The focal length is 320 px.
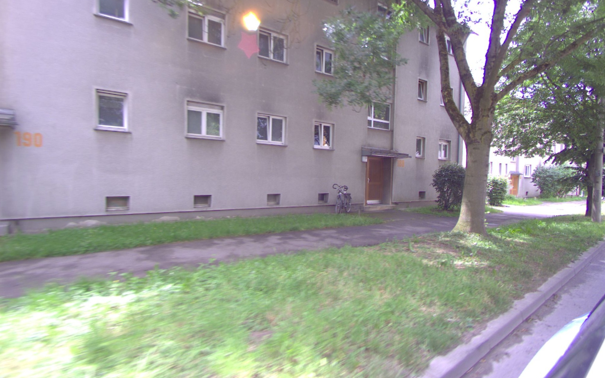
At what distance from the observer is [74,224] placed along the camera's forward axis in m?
7.87

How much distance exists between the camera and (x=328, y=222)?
30.4 ft

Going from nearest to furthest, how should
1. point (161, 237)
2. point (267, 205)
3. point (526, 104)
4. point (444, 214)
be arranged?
point (161, 237), point (267, 205), point (444, 214), point (526, 104)

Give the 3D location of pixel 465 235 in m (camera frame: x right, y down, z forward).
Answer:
(3.56, 0.97, 6.99)

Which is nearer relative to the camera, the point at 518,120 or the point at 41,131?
the point at 41,131

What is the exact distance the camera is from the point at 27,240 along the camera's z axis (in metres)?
5.92

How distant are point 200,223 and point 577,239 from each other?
30.4ft

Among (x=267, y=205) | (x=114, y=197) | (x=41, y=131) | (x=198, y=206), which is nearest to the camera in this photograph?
(x=41, y=131)

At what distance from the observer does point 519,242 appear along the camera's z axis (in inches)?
268

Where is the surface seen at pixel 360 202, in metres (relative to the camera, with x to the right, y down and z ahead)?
(2.48, 0.54, 13.66)

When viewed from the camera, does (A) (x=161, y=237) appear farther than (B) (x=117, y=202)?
No

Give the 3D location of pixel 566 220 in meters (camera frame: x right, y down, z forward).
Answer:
(9.20, 1.08, 11.23)

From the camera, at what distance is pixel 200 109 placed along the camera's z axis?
9.73 meters

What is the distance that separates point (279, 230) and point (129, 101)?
5198 millimetres

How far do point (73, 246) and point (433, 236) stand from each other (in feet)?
23.7

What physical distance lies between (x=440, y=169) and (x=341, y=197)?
18.6ft

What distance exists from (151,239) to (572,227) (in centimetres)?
1128

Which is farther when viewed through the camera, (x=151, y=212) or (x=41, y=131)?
(x=151, y=212)

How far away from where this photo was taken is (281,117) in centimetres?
1137

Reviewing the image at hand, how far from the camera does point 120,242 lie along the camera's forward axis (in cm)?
619

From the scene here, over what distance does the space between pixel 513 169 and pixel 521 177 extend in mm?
1947

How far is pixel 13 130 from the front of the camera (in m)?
7.14

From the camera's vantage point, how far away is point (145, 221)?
8.36m
